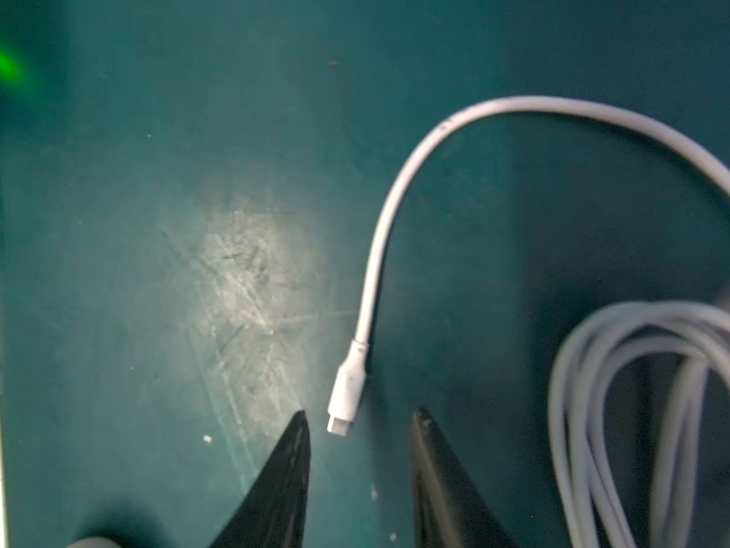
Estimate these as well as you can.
Operator: Which has the lower depth value, pixel (240, 113) or pixel (465, 518)?
Options: pixel (240, 113) | pixel (465, 518)
Robot: pixel (465, 518)
Operator: So how far away from us is pixel (478, 91) in this picture?
Options: 23.8 cm | 45.9 cm | 12.4 cm | 6.4 cm
Robot: 12.4 cm
Operator: Depth estimate for pixel (487, 334), please.
Options: 7.4 cm | 2.5 cm | 12.8 cm | 4.3 cm
Robot: 12.8 cm
Operator: Report the point-to-point distance between pixel (487, 334) and pixel (12, 62).
Options: 24.4 cm | 52.3 cm
Robot: 24.4 cm
Operator: Say the depth of pixel (12, 62).
Options: 55.4 cm | 13.3 cm | 27.2 cm
Robot: 13.3 cm
Operator: Find the distance between pixel (551, 318) and the camera.
Options: 12.6 cm | 5.8 cm
Robot: 12.6 cm
Operator: Give me the range from the camera to pixel (209, 169).
Options: 1.7 cm | 3.3 cm | 6.6 cm | 13.1 cm
Robot: 13.1 cm
